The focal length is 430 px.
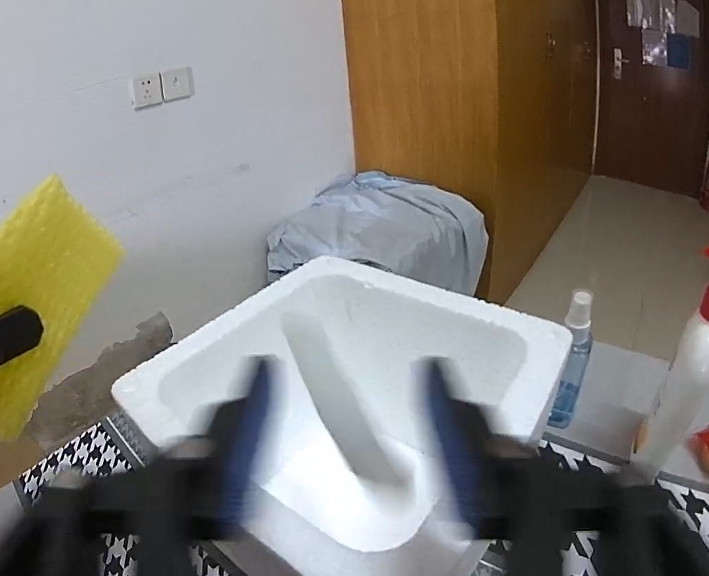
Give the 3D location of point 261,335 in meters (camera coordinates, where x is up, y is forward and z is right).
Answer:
(-0.028, 0.248, -0.055)

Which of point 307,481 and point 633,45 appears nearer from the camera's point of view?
point 307,481

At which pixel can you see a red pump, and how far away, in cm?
[700, 348], 20.8 cm

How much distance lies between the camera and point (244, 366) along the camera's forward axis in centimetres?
23.9

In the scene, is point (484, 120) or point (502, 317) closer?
point (502, 317)

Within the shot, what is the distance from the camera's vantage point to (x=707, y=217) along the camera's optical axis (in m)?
2.336

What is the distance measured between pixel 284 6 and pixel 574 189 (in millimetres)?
2302

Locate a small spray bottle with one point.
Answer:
(575, 361)

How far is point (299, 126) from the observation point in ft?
4.414

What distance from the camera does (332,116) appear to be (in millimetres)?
1452

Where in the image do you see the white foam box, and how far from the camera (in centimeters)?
(416, 299), 24.8 centimeters

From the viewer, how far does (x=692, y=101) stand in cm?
232.8

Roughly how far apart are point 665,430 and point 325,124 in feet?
4.671

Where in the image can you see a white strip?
(339, 402)

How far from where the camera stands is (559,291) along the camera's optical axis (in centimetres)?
181.5

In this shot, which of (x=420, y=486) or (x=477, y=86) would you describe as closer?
(x=420, y=486)

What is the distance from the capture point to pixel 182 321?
1.210 metres

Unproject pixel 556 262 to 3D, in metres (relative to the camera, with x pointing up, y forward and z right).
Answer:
(0.120, 2.038, 1.056)

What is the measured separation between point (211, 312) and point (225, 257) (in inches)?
7.10

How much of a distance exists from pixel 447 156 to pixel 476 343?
1262 mm

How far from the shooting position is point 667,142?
2637 mm
